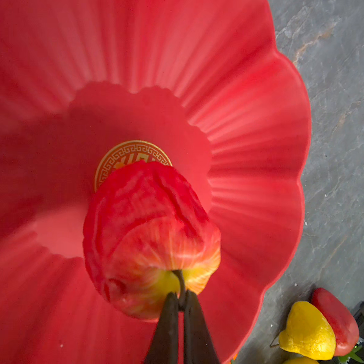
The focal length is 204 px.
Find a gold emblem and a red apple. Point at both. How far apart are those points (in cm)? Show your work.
Gold emblem: pixel (113, 156), depth ≈ 13.9 cm
Red apple: pixel (148, 232), depth ≈ 8.1 cm
Offset in the image plane ≈ 4.9 cm
Depth offset = 13.9 − 8.1 = 5.8 cm
Total distance = √(offset in the image plane² + depth offset²) = √(4.9² + 5.8²) = 7.6 cm
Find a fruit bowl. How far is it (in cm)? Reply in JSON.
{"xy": [271, 150], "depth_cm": 16.2}
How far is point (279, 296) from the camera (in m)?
0.258
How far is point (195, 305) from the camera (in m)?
0.081
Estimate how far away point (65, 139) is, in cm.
12.5
